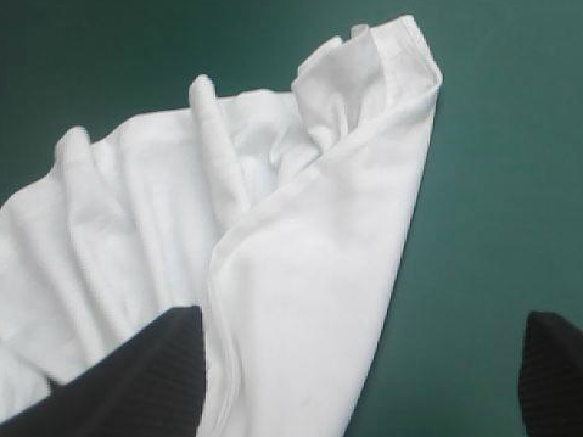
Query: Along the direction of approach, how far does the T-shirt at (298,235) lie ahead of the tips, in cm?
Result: 17.3
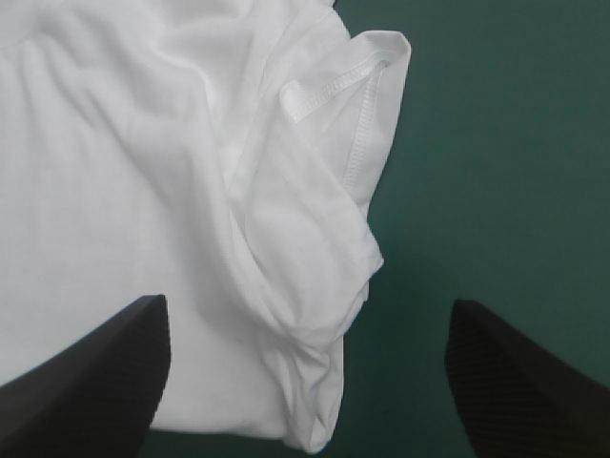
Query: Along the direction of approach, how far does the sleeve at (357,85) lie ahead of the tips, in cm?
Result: 16.7
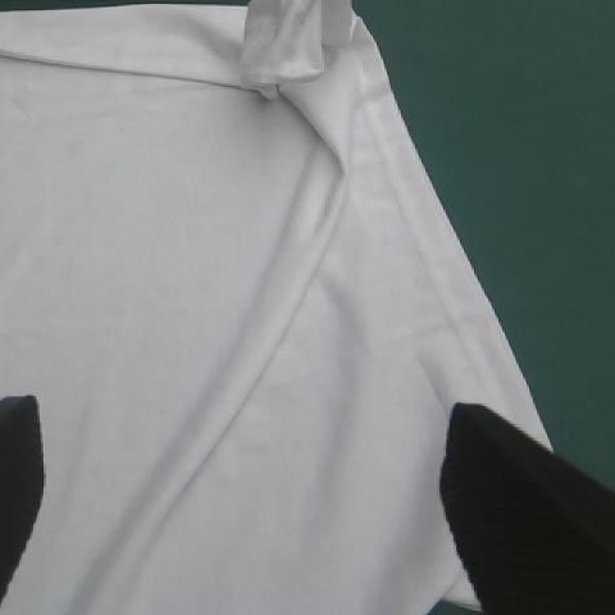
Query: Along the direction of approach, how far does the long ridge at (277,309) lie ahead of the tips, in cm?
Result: 26.1
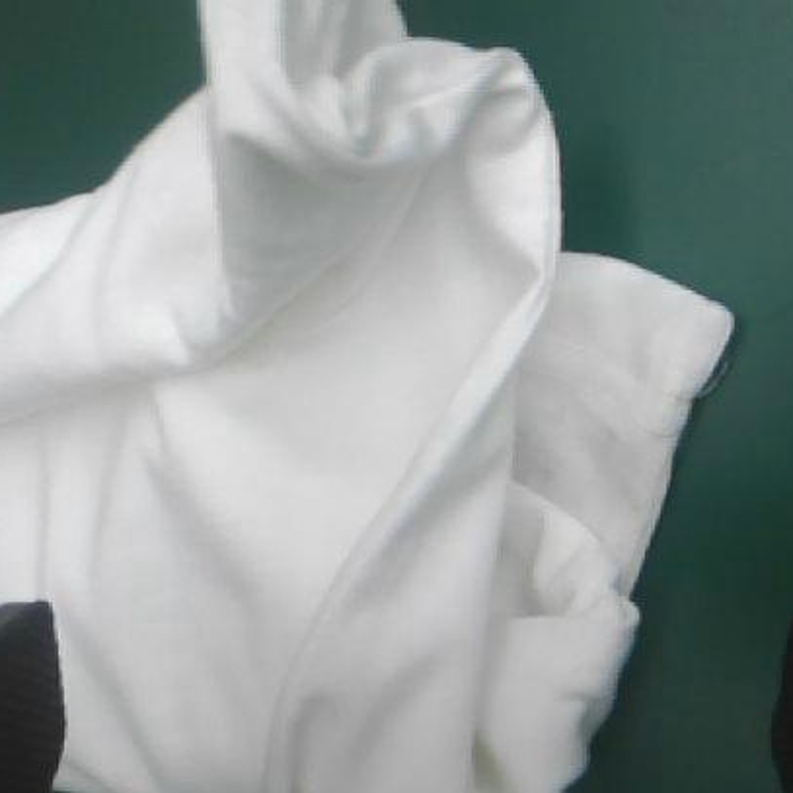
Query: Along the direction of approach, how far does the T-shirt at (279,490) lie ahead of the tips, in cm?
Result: 5.6
